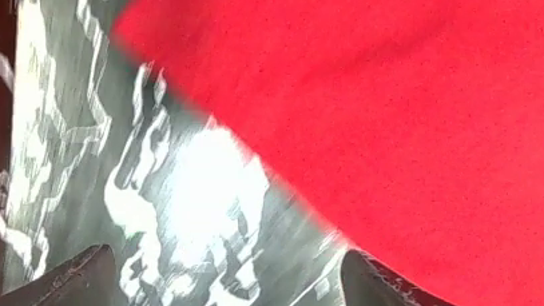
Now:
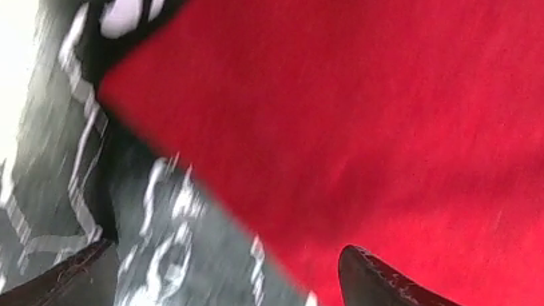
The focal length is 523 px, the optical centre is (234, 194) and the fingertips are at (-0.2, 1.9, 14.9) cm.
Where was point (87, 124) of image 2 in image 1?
[95, 51]
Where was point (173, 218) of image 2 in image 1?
[156, 108]
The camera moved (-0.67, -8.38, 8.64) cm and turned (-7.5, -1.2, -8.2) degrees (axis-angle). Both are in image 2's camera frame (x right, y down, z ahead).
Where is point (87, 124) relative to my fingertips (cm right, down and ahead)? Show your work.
Match in image 1: (95, 51)
Lens distortion: small
Without the rotation = (95, 51) rotated by (7.5, 1.2, 8.2) degrees = (128, -43)
Parallax in y = -43 - 124 = -167 px
Pixels from centre = -43 - 194 = -237 px
Depth = (focal length * move down - pixels from centre * move ahead) / parallax = (523 * (-8.38) - (-237) * 8.64) / (-167) = (-4382.74 - (-2047.68)) / (-167) = -2335.06 / (-167) = 14.0 cm
Right of the camera = (x - centre x) * depth / focal length = (87 - 234) * 14.0 / 523 = -3.9 cm
Down from the camera = (y - centre y) * depth / focal length = (124 - 194) * 14.0 / 523 = -1.9 cm
Offset = (right, down, depth) - fingertips = (-3.9, -1.9, 14.0) - (-0.2, 1.9, 14.9) = (-3.7, -3.8, -0.9) cm
Is that point where the fingertips would close? no
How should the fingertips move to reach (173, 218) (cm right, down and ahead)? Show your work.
Match in image 1: (156, 108)
Lens distortion: small
Without the rotation = (156, 108) rotated by (7.5, 1.2, 8.2) degrees = (183, 26)
Parallax in y = 26 - 218 = -192 px
Pixels from centre = 26 - 194 = -168 px
Depth = (focal length * move down - pixels from centre * move ahead) / parallax = (523 * (-8.38) - (-168) * 8.64) / (-192) = (-4382.74 - (-1451.52)) / (-192) = -2931.22 / (-192) = 15.3 cm
Right of the camera = (x - centre x) * depth / focal length = (173 - 234) * 15.3 / 523 = -1.8 cm
Down from the camera = (y - centre y) * depth / focal length = (218 - 194) * 15.3 / 523 = 0.7 cm
Offset = (right, down, depth) - fingertips = (-1.8, 0.7, 15.3) - (-0.2, 1.9, 14.9) = (-1.6, -1.2, 0.4) cm
Is that point where the fingertips would close? maybe
